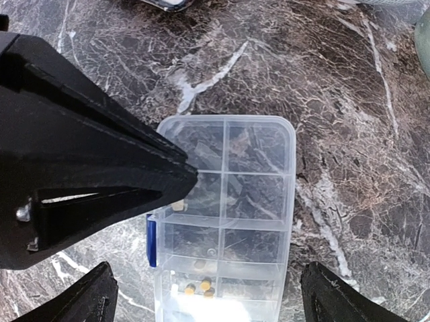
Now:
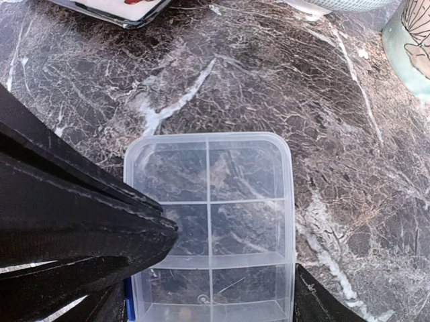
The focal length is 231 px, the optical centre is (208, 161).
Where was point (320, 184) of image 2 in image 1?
[330, 164]
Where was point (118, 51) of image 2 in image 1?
[160, 30]
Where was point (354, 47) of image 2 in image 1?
[383, 39]
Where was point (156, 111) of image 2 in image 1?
[192, 86]
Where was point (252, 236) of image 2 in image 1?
[264, 201]
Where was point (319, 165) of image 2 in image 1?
[332, 147]
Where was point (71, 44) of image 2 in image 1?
[116, 21]
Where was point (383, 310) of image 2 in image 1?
[375, 295]
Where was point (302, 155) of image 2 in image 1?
[317, 137]
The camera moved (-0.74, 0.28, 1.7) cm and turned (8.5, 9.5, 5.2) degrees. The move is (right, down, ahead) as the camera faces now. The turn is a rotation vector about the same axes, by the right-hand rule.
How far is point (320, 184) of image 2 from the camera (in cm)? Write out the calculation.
Same point in image 1: (330, 164)
Lens distortion: too large to triangulate
Estimated depth ≈ 10.3 cm
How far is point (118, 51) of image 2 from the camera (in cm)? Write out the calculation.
Same point in image 1: (160, 30)
Lens distortion: too large to triangulate
Estimated depth ≈ 11.8 cm
